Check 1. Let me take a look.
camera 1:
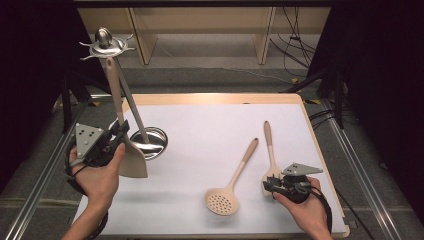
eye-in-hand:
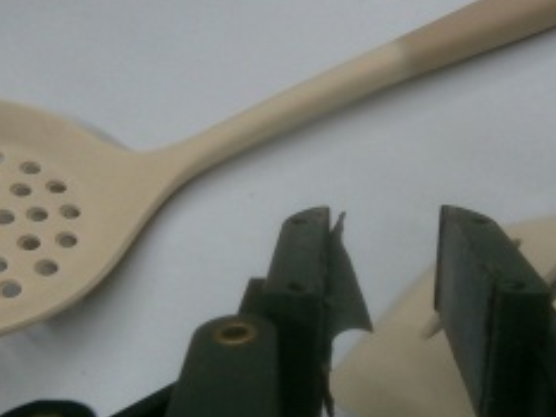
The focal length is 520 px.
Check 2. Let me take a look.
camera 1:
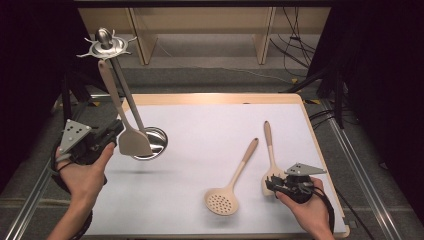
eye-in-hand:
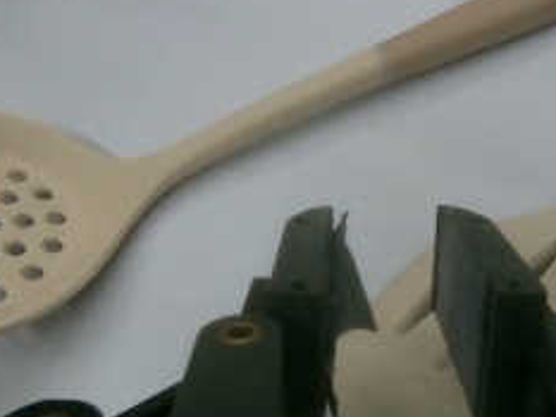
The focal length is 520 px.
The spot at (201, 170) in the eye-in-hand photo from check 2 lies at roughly 0.22 meters from the camera.
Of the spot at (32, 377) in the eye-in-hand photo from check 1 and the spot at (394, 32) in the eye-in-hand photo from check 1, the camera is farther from the spot at (394, 32) in the eye-in-hand photo from check 1.
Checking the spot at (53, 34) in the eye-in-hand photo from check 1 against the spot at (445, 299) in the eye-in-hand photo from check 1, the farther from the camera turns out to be the spot at (53, 34) in the eye-in-hand photo from check 1.
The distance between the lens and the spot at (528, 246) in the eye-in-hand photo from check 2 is 0.15 meters.
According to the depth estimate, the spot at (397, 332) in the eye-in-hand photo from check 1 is 0.14 meters from the camera.
